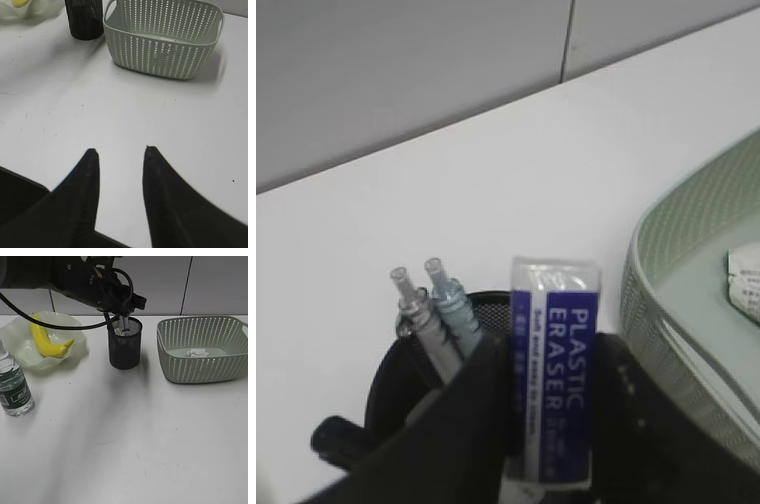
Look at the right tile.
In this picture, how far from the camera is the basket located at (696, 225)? 28.6 cm.
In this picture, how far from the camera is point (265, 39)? 26.6 cm.
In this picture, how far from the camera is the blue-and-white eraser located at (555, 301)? 10.2 cm.
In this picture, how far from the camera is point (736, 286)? 28.6 cm.
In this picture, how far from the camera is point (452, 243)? 31.0 cm.
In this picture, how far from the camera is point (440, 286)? 17.0 cm.
